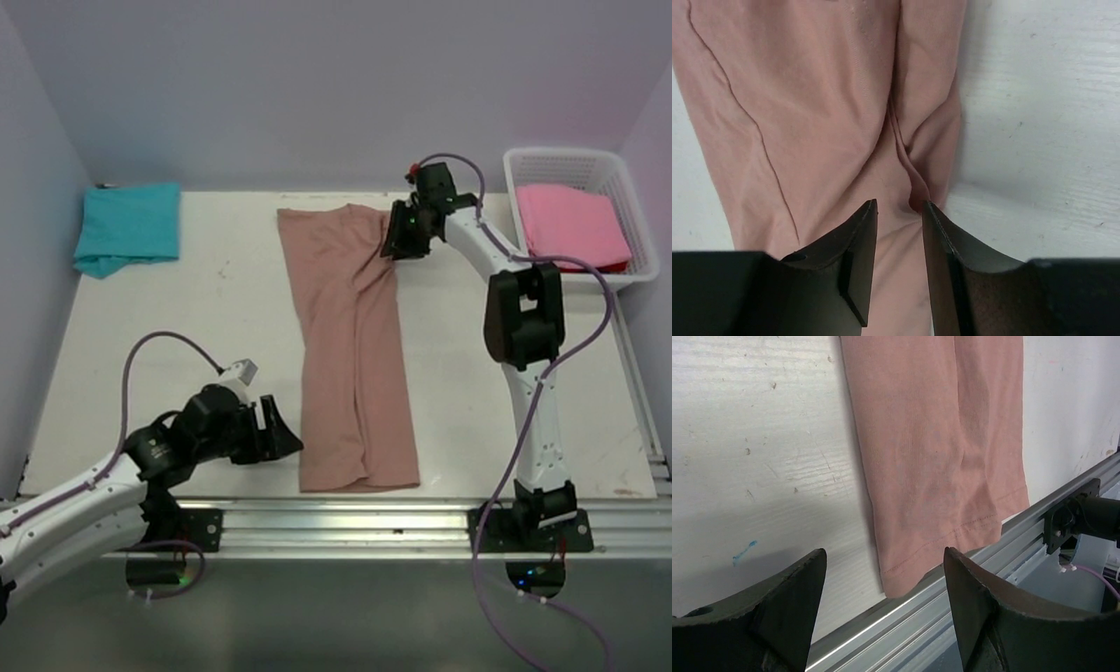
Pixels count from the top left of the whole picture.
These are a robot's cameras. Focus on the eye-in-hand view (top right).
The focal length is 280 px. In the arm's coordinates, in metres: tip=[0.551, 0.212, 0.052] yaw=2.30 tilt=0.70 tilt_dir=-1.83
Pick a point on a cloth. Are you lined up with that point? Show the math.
Cloth: at (917, 192)
Going straight down, the gripper lands at: (912, 193)
Error right in the image ~ 0.002 m
Error up in the image ~ -0.001 m
Image right, in the arm's axes = (cos(yaw), sin(yaw)) = (cos(2.30), sin(2.30)) = (-0.666, 0.746)
Image up, in the arm's axes = (-sin(yaw), cos(yaw)) = (-0.746, -0.666)
Move = error right * image right + error up * image up = 0.002 * (-0.666, 0.746) + (-0.001) * (-0.746, -0.666) = (-0.001, 0.002) m
Goal = tip + move = (0.551, 0.212) + (-0.001, 0.002) = (0.550, 0.214) m
Length of the move = sqrt((-0.001)**2 + 0.002**2) = 0.002 m
Lined up (within 0.02 m)? 0.002 < 0.02, so yes
